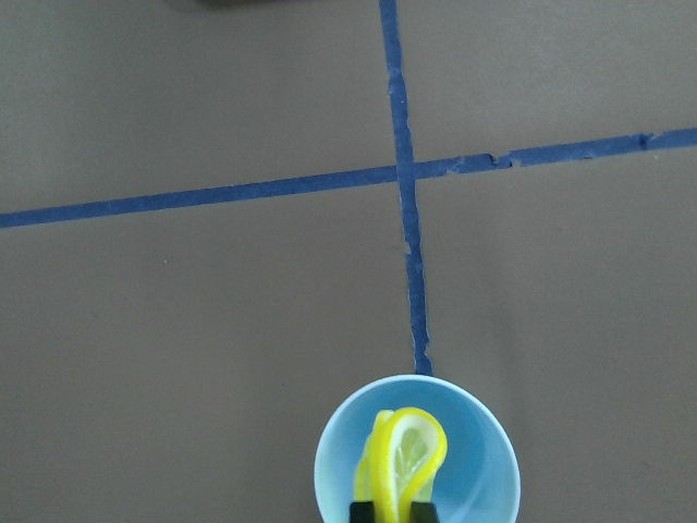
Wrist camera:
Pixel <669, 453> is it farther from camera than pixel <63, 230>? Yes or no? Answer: no
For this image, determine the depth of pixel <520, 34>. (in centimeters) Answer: The camera is 28.6 cm from pixel <520, 34>.
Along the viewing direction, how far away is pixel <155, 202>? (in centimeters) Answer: Roughly 31.2 cm from the viewpoint.
